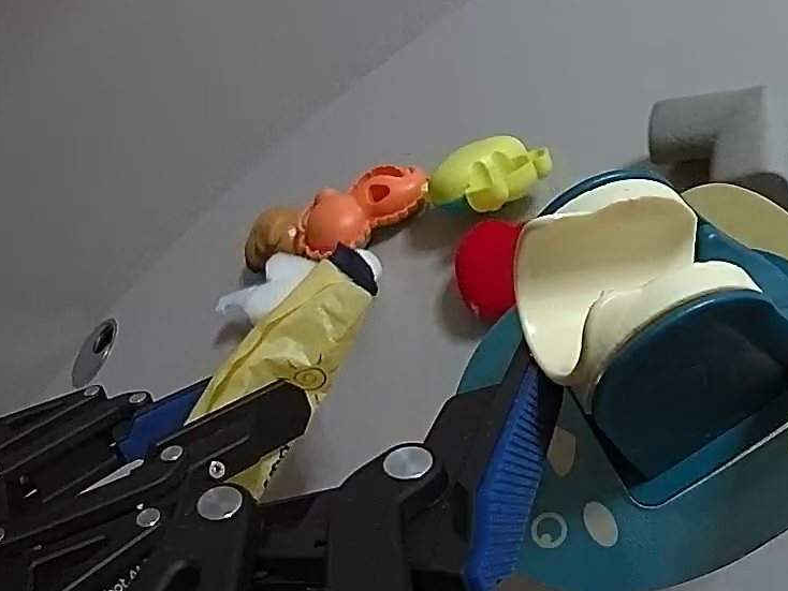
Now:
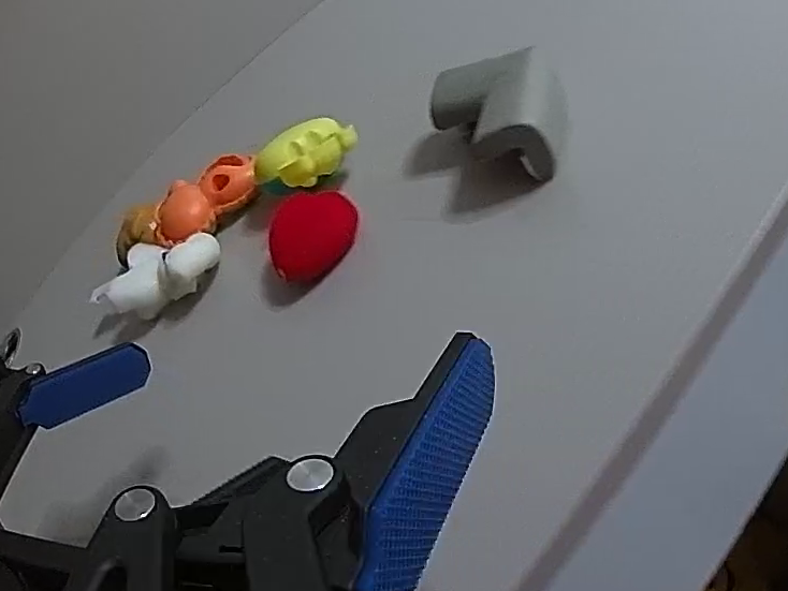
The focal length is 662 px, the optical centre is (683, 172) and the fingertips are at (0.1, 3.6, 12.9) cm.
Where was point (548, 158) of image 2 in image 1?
out of view
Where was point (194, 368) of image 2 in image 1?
[353, 398]
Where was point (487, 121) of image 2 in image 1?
[725, 163]
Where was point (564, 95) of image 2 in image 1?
out of view
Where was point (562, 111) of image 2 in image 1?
out of view
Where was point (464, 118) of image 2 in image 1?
[687, 155]
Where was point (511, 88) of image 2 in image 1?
[749, 129]
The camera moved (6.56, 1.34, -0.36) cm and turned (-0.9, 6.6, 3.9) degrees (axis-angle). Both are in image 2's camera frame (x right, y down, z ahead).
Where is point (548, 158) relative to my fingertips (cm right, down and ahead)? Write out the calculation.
In image 1: out of view, so can't triangulate
Depth ≈ 26.1 cm
Right of the camera = (x − centre x) × depth ÷ focal length = (548 − 683) × 26.1 ÷ 662 = -5.3 cm
Down from the camera = (y − centre y) × depth ÷ focal length = (158 − 172) × 26.1 ÷ 662 = -0.6 cm
Offset = (right, down, depth) − fingertips = (-5.3, -0.6, 26.1) − (0.1, 3.6, 12.9) = (-5.4, -4.2, 13.2) cm
Between the fingers? no
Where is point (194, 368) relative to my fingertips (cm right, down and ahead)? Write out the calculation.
In image 1: (353, 398)
Lens distortion: too large to triangulate
Depth ≈ 23.8 cm
Right of the camera ≈ -23.0 cm
Down from the camera ≈ 9.2 cm
Offset = (right, down, depth) − fingertips = (-23.0, 9.2, 23.8) − (0.1, 3.6, 12.9) = (-23.1, 5.6, 10.9) cm
Between the fingers? no
